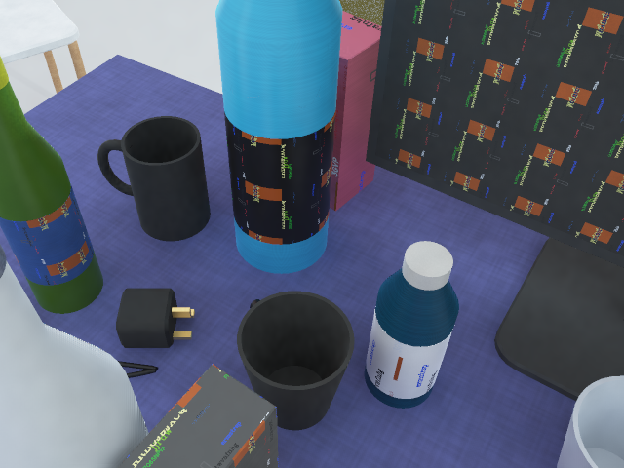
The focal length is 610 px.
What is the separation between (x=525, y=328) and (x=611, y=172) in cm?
14.8

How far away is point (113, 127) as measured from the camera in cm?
70.7

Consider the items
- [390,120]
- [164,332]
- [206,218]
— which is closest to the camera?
[164,332]

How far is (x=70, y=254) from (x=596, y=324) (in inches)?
17.15

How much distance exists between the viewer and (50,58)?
2.069 metres

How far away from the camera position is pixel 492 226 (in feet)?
2.008

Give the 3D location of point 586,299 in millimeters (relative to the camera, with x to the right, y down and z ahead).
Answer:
(235, 56, 541)

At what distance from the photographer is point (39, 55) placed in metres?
2.449

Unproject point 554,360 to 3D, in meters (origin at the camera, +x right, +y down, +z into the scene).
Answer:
(0.191, 0.100, 0.498)

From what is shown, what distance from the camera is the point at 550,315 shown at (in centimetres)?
52.8

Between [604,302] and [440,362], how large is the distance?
187 mm

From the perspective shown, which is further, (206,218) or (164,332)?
(206,218)

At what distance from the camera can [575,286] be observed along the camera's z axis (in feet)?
1.807

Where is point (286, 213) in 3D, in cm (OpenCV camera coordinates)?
(-2.2, -1.7, 50.6)

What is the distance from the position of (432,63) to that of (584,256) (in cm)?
24.4

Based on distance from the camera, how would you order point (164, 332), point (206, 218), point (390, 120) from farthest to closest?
point (206, 218) > point (390, 120) > point (164, 332)

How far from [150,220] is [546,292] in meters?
0.362

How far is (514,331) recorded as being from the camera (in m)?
0.516

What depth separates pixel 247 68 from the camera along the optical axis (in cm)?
41.3

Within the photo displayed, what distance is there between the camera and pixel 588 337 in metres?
0.514

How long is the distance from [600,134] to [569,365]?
18.5 cm
